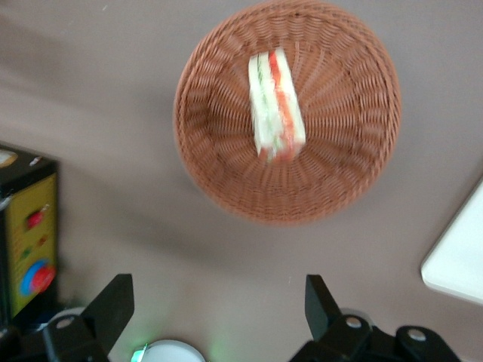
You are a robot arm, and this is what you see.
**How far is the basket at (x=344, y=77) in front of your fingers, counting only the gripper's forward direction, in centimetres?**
For the fingertips to be even with the basket at (x=344, y=77), the arm must advance 25.8 centimetres.

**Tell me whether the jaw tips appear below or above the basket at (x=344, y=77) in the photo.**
In the photo, the jaw tips are below the basket at (x=344, y=77).

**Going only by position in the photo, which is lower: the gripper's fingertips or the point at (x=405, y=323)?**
In the photo, the point at (x=405, y=323) appears lower than the gripper's fingertips.

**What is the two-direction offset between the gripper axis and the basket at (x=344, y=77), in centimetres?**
The alignment correction needed for the basket at (x=344, y=77) in the gripper's own frame is 14.9 centimetres to the right and 15.7 centimetres up.

